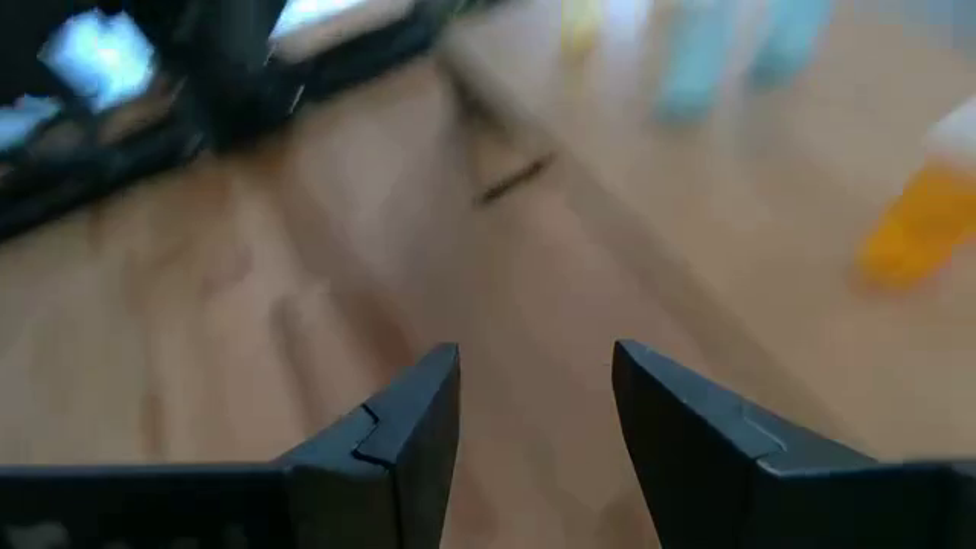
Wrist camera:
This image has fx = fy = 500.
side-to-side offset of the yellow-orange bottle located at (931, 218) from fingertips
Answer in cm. Right by 12.7 cm.
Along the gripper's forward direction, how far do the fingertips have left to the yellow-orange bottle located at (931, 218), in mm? 57 mm.
